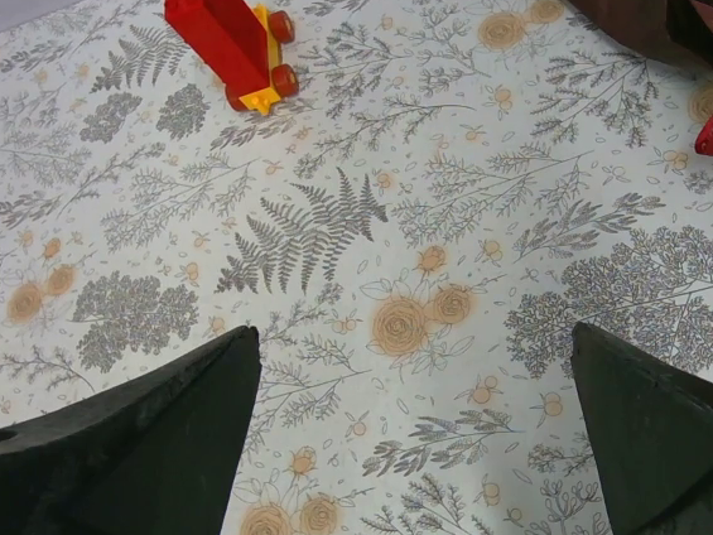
What's the z-distance of point column 510, row 395 from the camera? (in centimetres) No need to be exact. Write numbers in words. Answer: thirty-five centimetres
How far does point column 571, row 53 lie from the point of view of this shot? (in centimetres) No need to be exact. Write numbers in words. Answer: forty-two centimetres
Distance of point column 393, row 342 from the lens? (in centimetres) No need to be exact. Write numbers in words. Answer: thirty-nine centimetres
What's the depth to point column 134, row 96? (in centimetres) No need to be exact. Write numbers in words. Answer: fifty-eight centimetres
How far away does point column 539, row 386 sit from the point where this was shot? (in centimetres) No need to be exact. Write numbers in words. Answer: thirty-five centimetres
How much distance lies between point column 539, row 386 and point column 530, row 107, point to point? (in centimetres) No need to be exact. Write numbers in words. Answer: twenty-two centimetres
